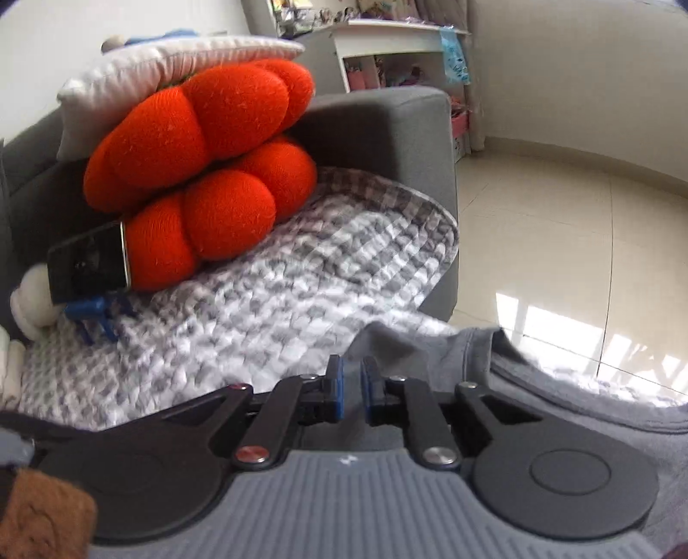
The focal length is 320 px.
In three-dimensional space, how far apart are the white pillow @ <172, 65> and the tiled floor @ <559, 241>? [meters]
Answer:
About 1.13 m
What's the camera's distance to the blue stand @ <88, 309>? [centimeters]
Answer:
About 28 cm
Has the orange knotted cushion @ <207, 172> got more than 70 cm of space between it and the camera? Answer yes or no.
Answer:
No
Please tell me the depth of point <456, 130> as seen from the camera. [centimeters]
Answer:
About 145 cm
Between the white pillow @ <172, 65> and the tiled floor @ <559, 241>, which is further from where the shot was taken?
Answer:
The tiled floor
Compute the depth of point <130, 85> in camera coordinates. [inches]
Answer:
About 11 in
